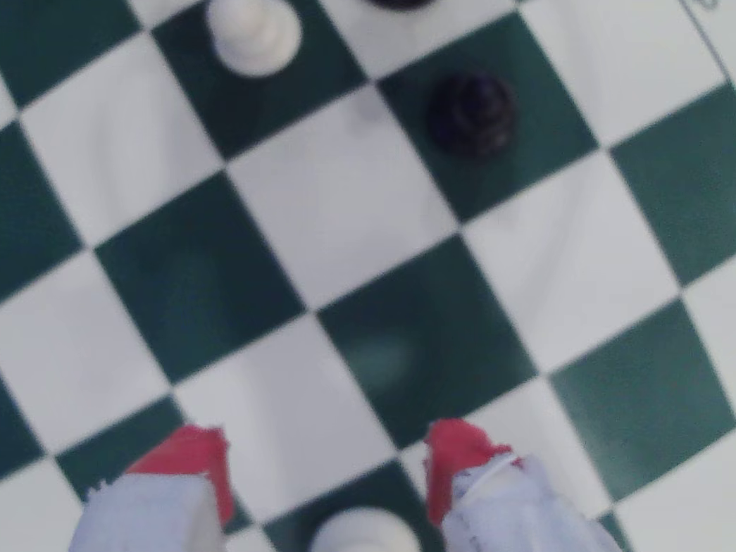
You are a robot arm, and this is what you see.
<question>So how far away from us is pixel 54,232 in this picture?</question>
<answer>About 18.6 centimetres</answer>
<question>How far does the camera sit from pixel 242,431?</question>
<answer>About 18.7 centimetres</answer>
<question>Camera-to-pixel 660,329 range?</question>
<answer>About 18.3 centimetres</answer>
